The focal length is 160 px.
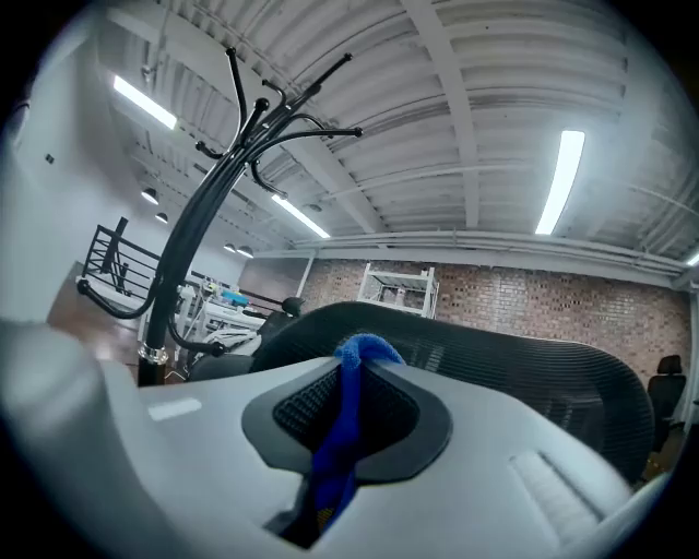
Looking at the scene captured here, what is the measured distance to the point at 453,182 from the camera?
170.6cm

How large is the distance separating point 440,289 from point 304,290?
3156 millimetres

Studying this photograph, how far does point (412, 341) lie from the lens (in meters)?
0.136

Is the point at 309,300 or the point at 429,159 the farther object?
the point at 309,300

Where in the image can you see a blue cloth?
[351,360]

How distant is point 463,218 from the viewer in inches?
86.08

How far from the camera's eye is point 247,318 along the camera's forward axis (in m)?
1.737

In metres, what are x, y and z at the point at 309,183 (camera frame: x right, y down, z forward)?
(-0.714, -1.533, 2.523)

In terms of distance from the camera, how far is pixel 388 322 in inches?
5.96

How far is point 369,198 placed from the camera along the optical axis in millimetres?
2495

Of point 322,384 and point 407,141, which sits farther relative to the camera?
point 407,141

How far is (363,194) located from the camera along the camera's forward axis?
95.28 inches

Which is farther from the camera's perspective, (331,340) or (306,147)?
(306,147)

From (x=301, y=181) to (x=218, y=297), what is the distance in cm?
224.5

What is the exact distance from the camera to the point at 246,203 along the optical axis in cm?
309.1

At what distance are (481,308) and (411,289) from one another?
43.01 inches

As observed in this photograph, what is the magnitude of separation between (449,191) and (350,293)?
97.30 inches

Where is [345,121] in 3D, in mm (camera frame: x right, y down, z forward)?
(-71, -1642, 1390)
